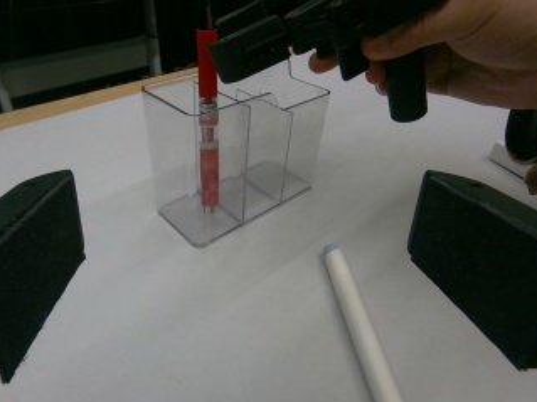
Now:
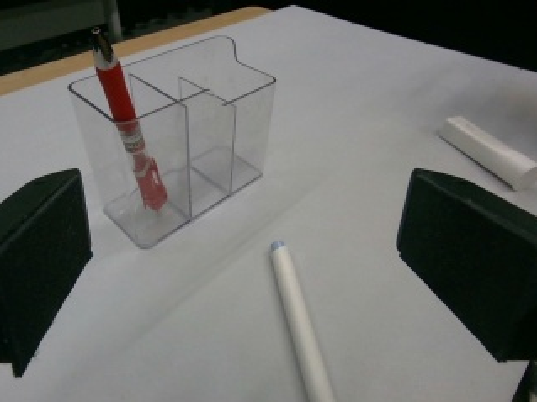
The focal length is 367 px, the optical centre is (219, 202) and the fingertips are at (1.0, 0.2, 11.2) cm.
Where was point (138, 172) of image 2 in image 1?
[205, 167]
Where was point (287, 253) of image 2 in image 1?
[341, 255]
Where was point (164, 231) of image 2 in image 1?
[217, 232]
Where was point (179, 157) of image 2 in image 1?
[235, 165]
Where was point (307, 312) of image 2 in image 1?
[365, 310]
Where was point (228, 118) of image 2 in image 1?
[284, 125]
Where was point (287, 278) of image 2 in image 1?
[342, 279]
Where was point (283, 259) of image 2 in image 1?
[338, 261]
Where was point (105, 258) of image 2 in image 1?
[158, 255]
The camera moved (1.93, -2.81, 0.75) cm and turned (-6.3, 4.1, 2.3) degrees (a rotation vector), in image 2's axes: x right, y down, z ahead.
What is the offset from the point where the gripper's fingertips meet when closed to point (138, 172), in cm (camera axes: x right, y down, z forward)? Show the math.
Match in image 1: (205, 167)
Lens distortion: small
Corrected for the turn = (205, 167) rotated by (6.3, -4.1, -2.3) degrees = (176, 127)
Shift in y = 127 - 172 = -45 px
Pixels from centre = 127 - 202 = -75 px
Depth = (focal length * move down - pixels from centre * move ahead) / shift = (367 * (-2.81) - (-75) * 0.75) / (-45) = (-1031.27 - (-56.25)) / (-45) = -975.02 / (-45) = 21.7 cm
Right of the camera = (x - centre x) * depth / focal length = (138 - 219) * 21.7 / 367 = -4.8 cm
Down from the camera = (y - centre y) * depth / focal length = (172 - 202) * 21.7 / 367 = -1.8 cm
From the fingertips = (right, down, depth) - fingertips = (-4.8, -1.8, 21.7) - (1.0, 0.2, 11.2) = (-5.8, -2.0, 10.5) cm
Between the fingers? no
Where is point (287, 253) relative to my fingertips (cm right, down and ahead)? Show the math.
Match in image 1: (341, 255)
Lens distortion: small
Corrected for the turn = (341, 255) rotated by (6.3, -4.1, -2.3) degrees = (313, 209)
Shift in y = 209 - 253 = -44 px
Pixels from centre = 209 - 202 = 7 px
Depth = (focal length * move down - pixels from centre * move ahead) / shift = (367 * (-2.81) - 7 * 0.75) / (-44) = (-1031.27 - 5.25) / (-44) = -1036.52 / (-44) = 23.6 cm
Right of the camera = (x - centre x) * depth / focal length = (287 - 219) * 23.6 / 367 = 4.4 cm
Down from the camera = (y - centre y) * depth / focal length = (253 - 202) * 23.6 / 367 = 3.3 cm
From the fingertips = (right, down, depth) - fingertips = (4.4, 3.3, 23.6) - (1.0, 0.2, 11.2) = (3.4, 3.1, 12.4) cm
Between the fingers? no
